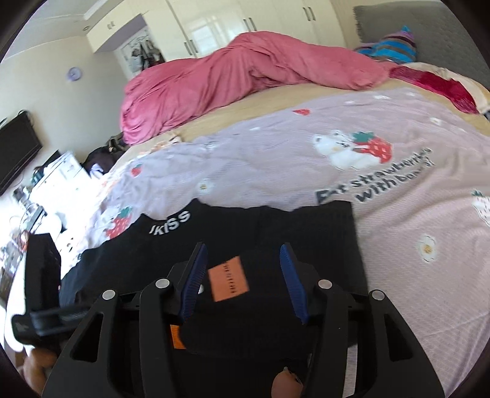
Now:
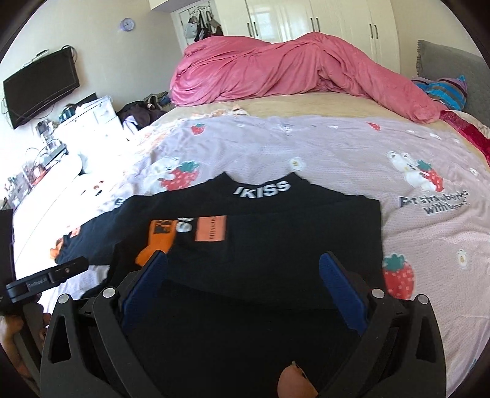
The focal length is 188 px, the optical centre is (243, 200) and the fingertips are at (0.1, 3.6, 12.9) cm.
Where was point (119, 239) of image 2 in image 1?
[80, 288]
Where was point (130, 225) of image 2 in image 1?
[85, 276]
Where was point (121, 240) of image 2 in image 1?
[81, 288]
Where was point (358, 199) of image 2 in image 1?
[259, 210]
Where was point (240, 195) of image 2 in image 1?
[154, 234]
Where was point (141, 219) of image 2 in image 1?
[91, 269]
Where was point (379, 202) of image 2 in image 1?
[282, 210]
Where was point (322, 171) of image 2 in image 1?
[228, 187]
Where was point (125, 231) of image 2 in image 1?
[82, 281]
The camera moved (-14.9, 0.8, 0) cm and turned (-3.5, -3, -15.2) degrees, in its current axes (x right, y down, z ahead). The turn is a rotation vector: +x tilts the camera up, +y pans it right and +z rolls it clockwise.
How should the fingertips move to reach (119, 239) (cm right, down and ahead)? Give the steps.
In image 1: (80, 288)
Lens distortion: too large to triangulate
Estimated depth ≈ 27.2 cm
Right of the camera ≈ -21.7 cm
Down from the camera ≈ 6.7 cm
Offset = (right, down, depth) − fingertips = (-21.7, 6.7, 27.2) − (0.1, 3.6, 12.9) = (-21.8, 3.1, 14.3) cm
Between the fingers? no
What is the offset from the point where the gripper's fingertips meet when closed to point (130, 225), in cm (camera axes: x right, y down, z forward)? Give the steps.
In image 1: (85, 276)
Lens distortion: too large to triangulate
Estimated depth ≈ 29.5 cm
Right of the camera ≈ -20.6 cm
Down from the camera ≈ 4.4 cm
Offset = (right, down, depth) − fingertips = (-20.6, 4.4, 29.5) − (0.1, 3.6, 12.9) = (-20.7, 0.8, 16.6) cm
Between the fingers? no
